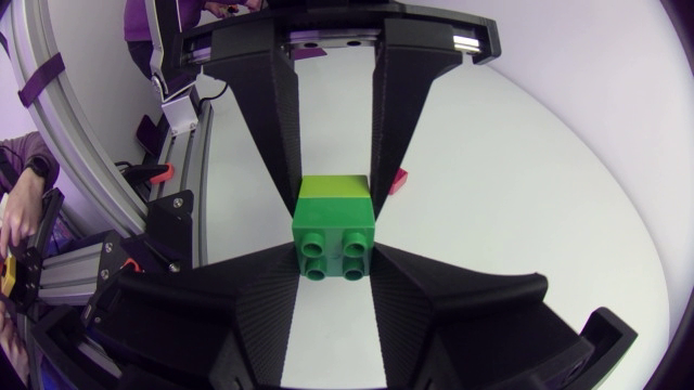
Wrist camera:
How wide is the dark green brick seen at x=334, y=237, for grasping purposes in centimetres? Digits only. 3.1
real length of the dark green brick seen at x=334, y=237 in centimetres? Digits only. 4.7
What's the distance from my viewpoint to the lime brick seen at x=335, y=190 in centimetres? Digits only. 11.0
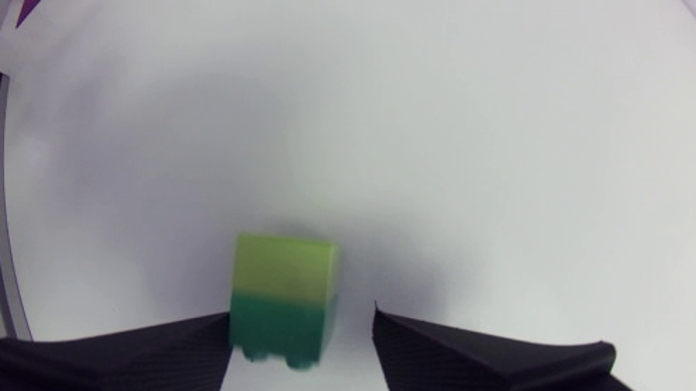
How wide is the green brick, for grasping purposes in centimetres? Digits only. 3.4
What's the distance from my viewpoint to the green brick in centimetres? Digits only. 10.3
